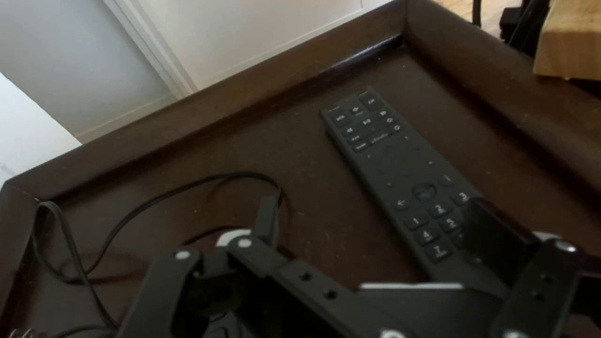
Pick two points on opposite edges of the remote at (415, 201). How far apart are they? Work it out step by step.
True size ≈ 4.5 cm
Endpoints: (390, 219), (458, 171)
Apparent size = √((458 - 390)² + (219 - 171)²) = 83 px
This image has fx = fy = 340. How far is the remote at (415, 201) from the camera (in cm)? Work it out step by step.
Distance from the camera = focal length × true size / apparent size = 340 × 4.5 / 83 = 18.4 cm
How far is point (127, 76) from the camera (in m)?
1.375
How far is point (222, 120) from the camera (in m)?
0.317
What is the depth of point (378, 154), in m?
0.213
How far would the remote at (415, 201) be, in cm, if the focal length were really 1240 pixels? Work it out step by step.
Distance from the camera = focal length × true size / apparent size = 1240 × 4.5 / 83 = 67.2 cm
